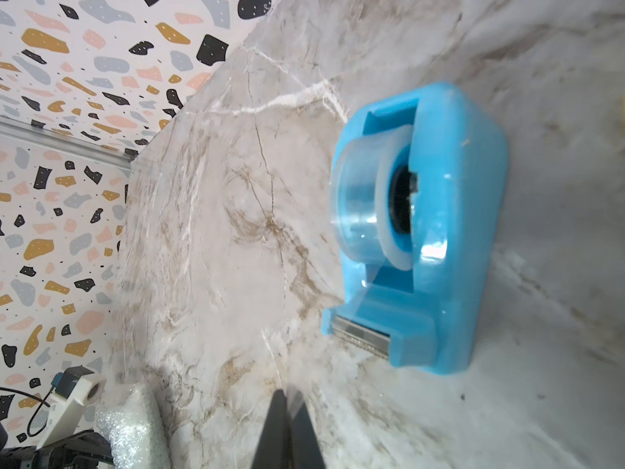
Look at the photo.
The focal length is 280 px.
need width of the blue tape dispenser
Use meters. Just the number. 0.061
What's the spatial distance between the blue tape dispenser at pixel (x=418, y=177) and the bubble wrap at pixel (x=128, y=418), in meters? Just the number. 0.377
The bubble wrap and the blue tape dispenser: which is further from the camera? bubble wrap
